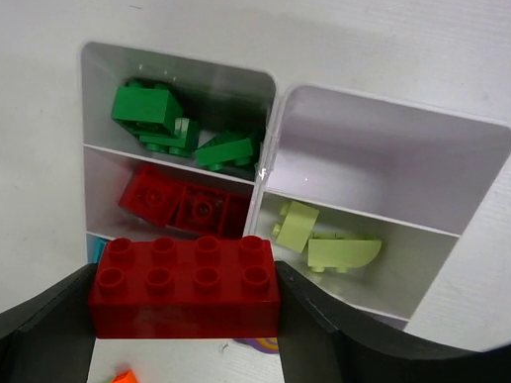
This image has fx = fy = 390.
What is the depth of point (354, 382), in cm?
6.8
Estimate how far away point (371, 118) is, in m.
0.19
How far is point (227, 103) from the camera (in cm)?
23.9
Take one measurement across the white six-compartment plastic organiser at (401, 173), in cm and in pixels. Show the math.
Real span ≈ 19.2 cm
Opposite edges: (84, 143), (466, 224)
Span in the image = sqrt((466 - 84)^2 + (224 - 143)^2) = 390 px
